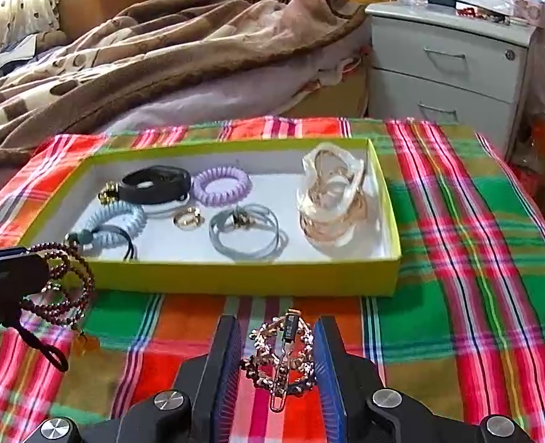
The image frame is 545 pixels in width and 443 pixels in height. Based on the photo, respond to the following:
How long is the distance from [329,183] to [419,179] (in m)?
0.103

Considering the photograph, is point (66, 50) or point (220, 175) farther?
point (66, 50)

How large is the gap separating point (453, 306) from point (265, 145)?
8.17 inches

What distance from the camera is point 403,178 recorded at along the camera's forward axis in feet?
1.065

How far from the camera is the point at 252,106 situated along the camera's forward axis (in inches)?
27.77

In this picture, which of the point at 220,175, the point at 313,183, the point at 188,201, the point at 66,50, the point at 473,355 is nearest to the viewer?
the point at 473,355

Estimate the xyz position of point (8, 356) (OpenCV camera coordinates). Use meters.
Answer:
(-0.184, 0.092, 0.202)

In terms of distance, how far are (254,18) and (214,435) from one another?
116.3cm

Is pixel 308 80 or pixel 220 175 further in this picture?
pixel 308 80

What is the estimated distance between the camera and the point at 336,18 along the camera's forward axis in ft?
2.769

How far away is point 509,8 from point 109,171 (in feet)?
3.160

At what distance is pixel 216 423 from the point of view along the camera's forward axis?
0.239 ft

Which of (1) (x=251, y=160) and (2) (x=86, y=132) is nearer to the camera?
(1) (x=251, y=160)

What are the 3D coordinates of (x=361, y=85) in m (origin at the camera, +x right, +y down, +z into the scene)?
(0.230, -0.354, 0.921)

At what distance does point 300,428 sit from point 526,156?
101.3 cm

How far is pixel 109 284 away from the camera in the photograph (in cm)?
23.9

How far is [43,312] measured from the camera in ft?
0.500

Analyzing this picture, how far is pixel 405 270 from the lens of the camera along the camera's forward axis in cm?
24.0

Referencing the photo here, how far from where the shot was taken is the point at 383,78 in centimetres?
87.8

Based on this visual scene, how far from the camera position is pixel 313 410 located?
17.3 cm

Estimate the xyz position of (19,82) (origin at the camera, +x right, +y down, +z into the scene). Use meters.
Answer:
(-0.837, -0.467, 0.982)

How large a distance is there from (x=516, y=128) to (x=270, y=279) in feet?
2.851

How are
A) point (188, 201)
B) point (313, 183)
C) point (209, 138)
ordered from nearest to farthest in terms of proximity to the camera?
1. point (313, 183)
2. point (188, 201)
3. point (209, 138)
